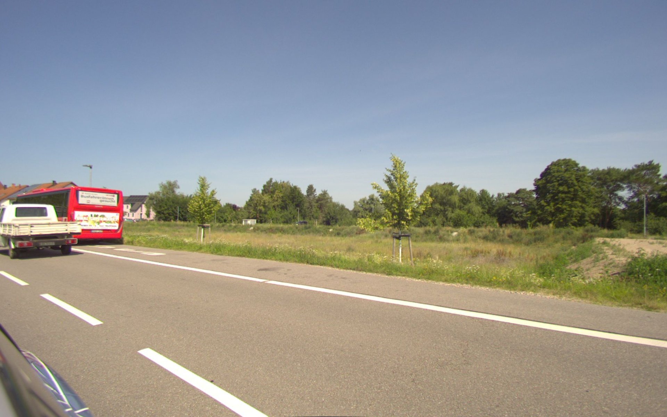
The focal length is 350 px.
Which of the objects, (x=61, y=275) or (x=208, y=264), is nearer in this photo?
(x=61, y=275)

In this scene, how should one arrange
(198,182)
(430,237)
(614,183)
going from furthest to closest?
(614,183) > (430,237) > (198,182)

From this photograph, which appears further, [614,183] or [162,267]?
[614,183]

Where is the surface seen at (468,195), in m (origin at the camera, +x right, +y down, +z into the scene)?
(30.14, -2.58, 74.42)

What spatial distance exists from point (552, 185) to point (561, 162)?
15.0 ft

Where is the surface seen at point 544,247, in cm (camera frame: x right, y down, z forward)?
(2658, 482, 4259)

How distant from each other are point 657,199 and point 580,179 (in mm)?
11536

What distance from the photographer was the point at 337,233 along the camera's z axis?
63.3 meters

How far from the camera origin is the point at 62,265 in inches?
426

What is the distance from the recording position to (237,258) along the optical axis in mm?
13595

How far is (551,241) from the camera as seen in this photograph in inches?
1693

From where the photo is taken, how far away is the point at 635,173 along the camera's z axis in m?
68.6

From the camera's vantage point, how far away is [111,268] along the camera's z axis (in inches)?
393

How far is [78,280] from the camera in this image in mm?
8108

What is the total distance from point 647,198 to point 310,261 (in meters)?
82.1

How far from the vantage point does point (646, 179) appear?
65.4m

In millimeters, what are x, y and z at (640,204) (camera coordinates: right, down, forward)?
(62999, -541, 70045)

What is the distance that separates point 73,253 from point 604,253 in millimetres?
29350

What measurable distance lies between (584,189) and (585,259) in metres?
42.9

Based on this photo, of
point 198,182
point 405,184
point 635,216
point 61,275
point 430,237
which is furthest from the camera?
point 635,216

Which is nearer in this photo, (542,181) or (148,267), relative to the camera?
(148,267)

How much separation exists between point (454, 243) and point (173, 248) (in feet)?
131

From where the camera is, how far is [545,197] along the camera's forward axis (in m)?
61.6
